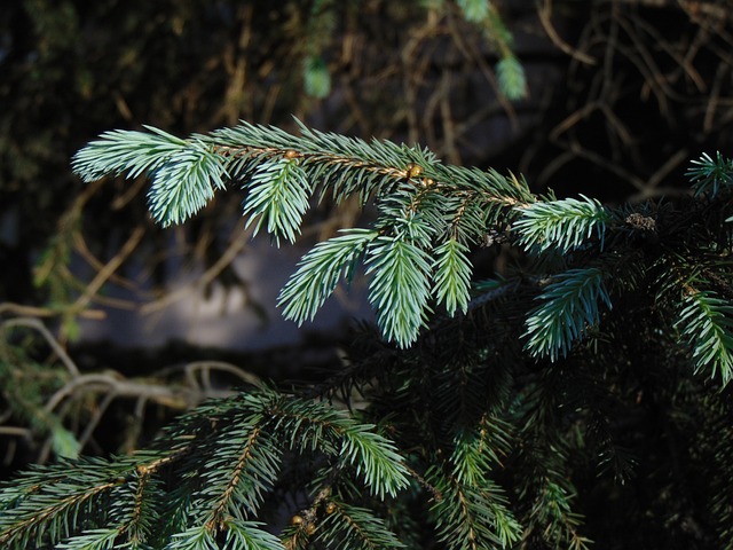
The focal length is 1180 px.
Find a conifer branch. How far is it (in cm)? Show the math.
Pixel: (560, 224)
Edges: (515, 230), (609, 217)
Size in pixels = √((609 - 515)² + (230 - 217)²) = 95 px
Physical size ≈ 6.2 cm
Depth = focal length × physical size / size in pixels = 1180 × 6.2 / 95 = 77.0 cm
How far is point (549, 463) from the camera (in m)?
0.869
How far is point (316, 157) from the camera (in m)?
0.805
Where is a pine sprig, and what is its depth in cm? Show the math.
Pixel: (338, 174)
Edges: (87, 147), (503, 229)
Size in pixels = √((503 - 87)² + (229 - 147)²) = 424 px
Physical size ≈ 28.3 cm
Depth = focal length × physical size / size in pixels = 1180 × 28.3 / 424 = 78.8 cm
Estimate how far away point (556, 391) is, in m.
0.863
